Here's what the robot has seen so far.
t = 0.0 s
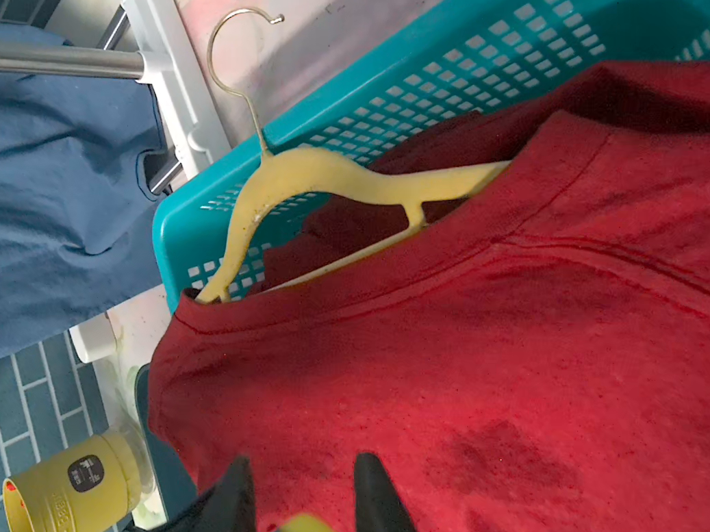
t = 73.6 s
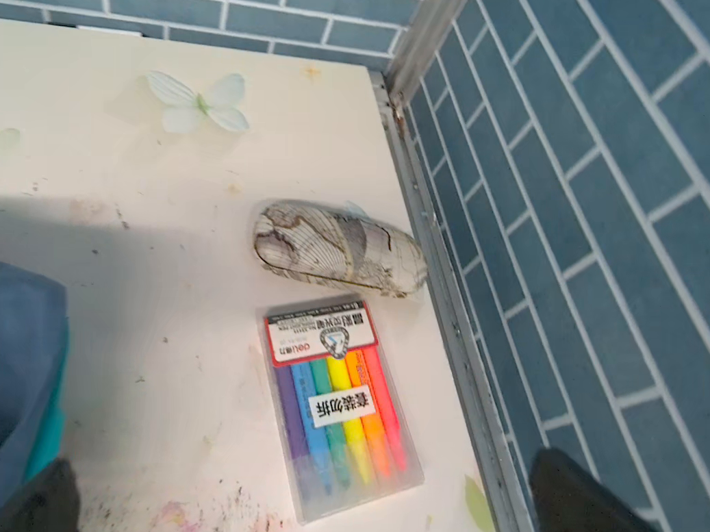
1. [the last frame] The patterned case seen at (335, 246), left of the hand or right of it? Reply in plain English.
Compared with the jaws, the patterned case seen at (335, 246) is off to the right.
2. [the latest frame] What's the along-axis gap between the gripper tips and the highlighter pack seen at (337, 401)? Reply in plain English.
The remaining forward travel before the fingers are even with the highlighter pack seen at (337, 401) is 19.5 cm.
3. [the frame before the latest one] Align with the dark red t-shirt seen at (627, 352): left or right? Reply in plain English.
Relative to my fingers, the dark red t-shirt seen at (627, 352) is on my right.
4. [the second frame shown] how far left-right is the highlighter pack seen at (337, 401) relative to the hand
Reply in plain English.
Compared with the fingertips, the highlighter pack seen at (337, 401) sits off to the side by 3.1 cm right.
